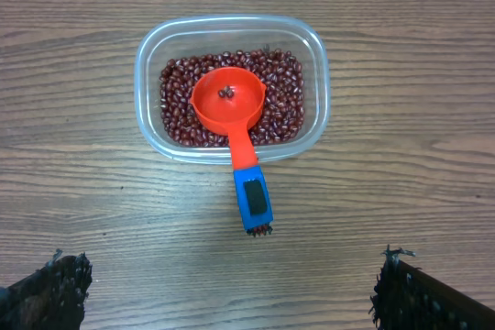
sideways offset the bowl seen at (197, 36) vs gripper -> Left 1.4 inches
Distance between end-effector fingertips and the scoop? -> About 7.5 inches
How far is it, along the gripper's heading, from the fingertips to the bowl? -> About 8.1 inches
